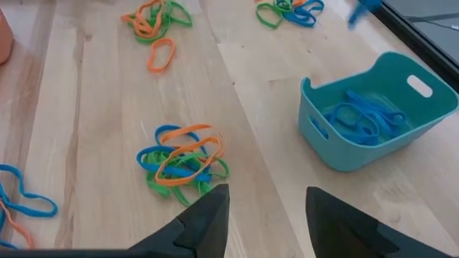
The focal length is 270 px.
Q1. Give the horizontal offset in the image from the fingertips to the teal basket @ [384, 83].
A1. Right by 16.3 centimetres

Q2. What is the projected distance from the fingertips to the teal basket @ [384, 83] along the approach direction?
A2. 24.6 centimetres

